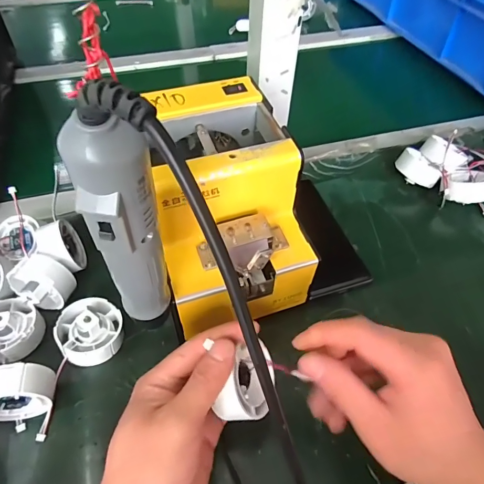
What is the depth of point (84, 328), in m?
0.309
